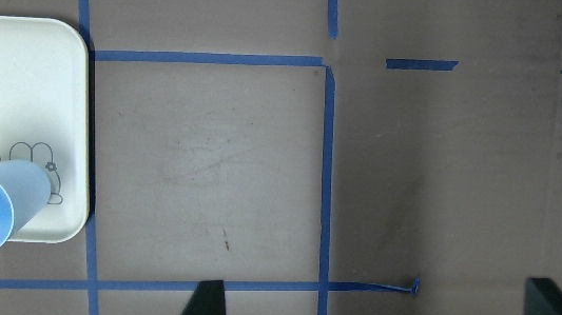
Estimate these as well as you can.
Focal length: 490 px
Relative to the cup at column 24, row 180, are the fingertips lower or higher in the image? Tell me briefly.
In the image, the fingertips appear lower than the cup at column 24, row 180.
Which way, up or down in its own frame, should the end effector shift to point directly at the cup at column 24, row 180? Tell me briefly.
Go down.
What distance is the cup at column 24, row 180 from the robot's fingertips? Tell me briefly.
I estimate 41.1 centimetres.
